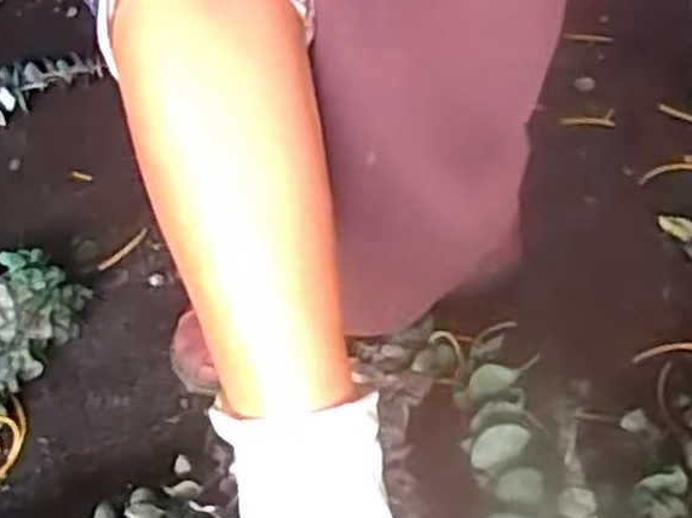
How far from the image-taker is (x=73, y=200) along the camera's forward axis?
2.250 feet

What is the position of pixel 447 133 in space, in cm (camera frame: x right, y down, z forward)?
(4.4, -5.6, 42.5)

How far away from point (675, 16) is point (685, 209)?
0.579ft

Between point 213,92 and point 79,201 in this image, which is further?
point 79,201

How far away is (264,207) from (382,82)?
80mm

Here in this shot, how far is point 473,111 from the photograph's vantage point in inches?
16.42

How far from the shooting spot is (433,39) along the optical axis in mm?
361

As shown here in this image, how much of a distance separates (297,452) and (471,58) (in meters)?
0.167

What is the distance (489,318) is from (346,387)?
0.849 ft

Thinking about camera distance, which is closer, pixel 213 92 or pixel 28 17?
pixel 213 92

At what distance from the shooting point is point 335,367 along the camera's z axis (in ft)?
1.143

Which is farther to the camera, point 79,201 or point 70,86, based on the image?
point 70,86

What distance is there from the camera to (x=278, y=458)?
355 mm

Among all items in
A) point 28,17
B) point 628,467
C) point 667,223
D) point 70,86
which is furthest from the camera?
point 28,17

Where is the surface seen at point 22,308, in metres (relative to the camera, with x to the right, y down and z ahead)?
(-0.201, 0.030, 0.583)

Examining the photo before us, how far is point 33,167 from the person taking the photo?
714mm

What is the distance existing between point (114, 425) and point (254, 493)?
22.1 centimetres

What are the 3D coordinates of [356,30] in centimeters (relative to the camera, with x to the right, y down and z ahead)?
(0.4, -8.6, 35.7)

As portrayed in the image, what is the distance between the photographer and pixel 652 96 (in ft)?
2.372

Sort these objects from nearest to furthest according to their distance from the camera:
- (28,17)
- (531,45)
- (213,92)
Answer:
1. (213,92)
2. (531,45)
3. (28,17)

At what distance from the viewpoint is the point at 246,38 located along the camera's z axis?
324mm

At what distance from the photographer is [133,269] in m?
0.638

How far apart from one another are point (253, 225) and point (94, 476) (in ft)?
0.895
